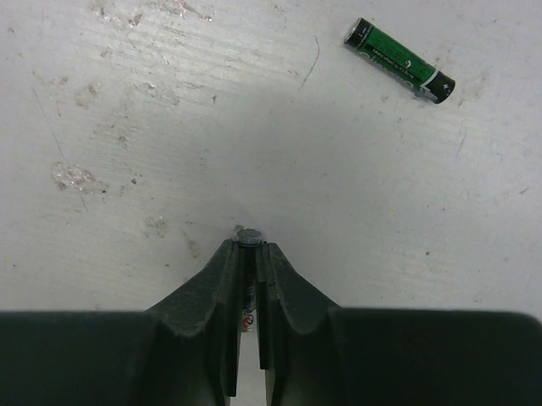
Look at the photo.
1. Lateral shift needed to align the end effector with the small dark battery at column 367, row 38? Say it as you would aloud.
Right forty-two millimetres
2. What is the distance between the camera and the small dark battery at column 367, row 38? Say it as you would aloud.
One hundred twenty-seven millimetres
